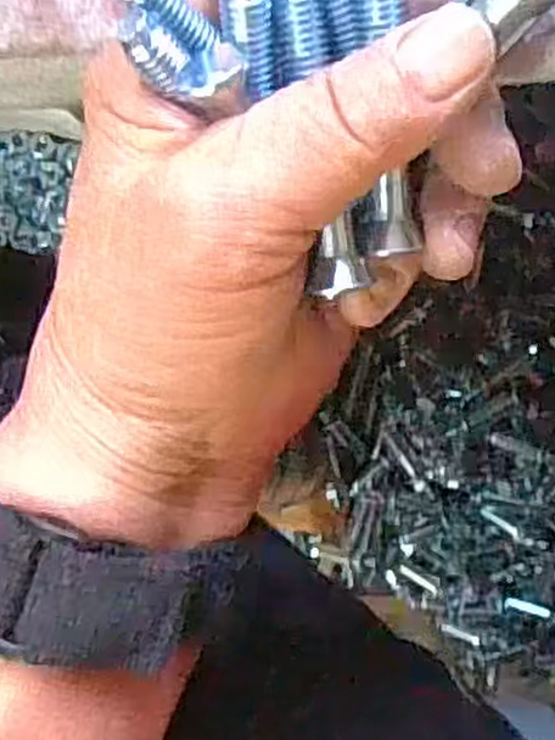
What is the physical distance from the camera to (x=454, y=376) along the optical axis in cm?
56.5

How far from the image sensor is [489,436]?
565 millimetres

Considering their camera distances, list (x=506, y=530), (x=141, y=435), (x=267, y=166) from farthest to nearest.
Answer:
(x=506, y=530) → (x=141, y=435) → (x=267, y=166)

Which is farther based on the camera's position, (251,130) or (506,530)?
(506,530)

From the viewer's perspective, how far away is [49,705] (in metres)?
0.175

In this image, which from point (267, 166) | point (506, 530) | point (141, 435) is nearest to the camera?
point (267, 166)

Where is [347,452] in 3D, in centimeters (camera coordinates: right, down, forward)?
(5.2, 5.9, 62.9)

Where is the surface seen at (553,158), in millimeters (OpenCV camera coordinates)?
(192, -146, 571)

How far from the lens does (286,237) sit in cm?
13.8

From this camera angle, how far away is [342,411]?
62.7 cm

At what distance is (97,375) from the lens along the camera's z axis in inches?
6.17

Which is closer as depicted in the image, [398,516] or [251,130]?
[251,130]

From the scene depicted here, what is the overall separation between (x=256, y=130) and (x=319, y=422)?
0.499 meters

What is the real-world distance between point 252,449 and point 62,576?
44mm

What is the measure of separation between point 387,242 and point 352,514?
500 mm

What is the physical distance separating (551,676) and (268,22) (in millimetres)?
589

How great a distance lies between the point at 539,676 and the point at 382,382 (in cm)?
23.8

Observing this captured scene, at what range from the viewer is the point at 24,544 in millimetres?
163

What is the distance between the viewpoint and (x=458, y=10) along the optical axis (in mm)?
134

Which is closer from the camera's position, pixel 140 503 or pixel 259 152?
pixel 259 152

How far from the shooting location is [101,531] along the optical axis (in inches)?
6.51

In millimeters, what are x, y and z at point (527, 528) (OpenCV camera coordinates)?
(172, 108, 586)

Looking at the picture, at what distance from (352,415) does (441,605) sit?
6.15 inches
